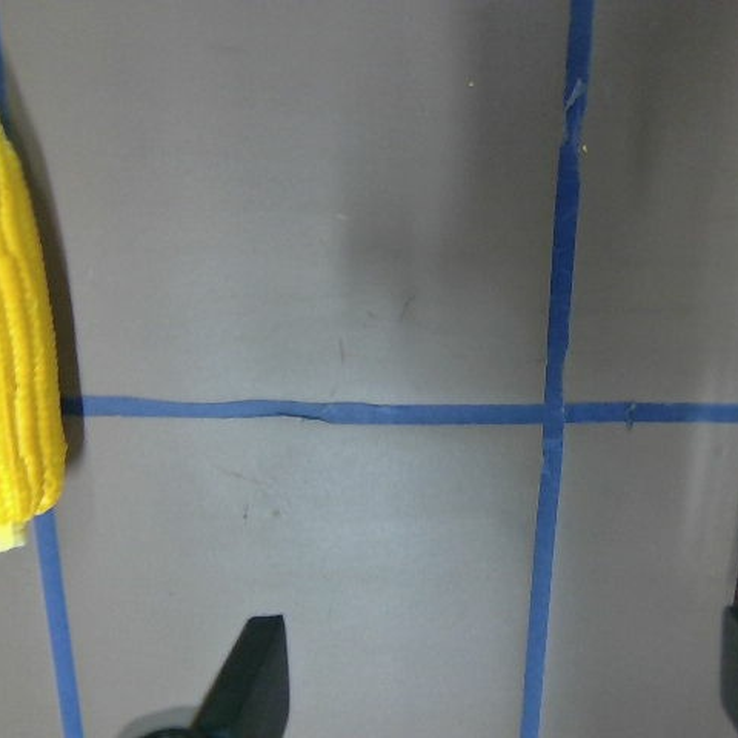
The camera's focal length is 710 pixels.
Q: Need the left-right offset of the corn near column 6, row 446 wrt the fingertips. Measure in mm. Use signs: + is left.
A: 188
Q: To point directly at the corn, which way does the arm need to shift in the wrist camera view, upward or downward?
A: up
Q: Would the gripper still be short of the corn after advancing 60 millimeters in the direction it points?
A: Yes
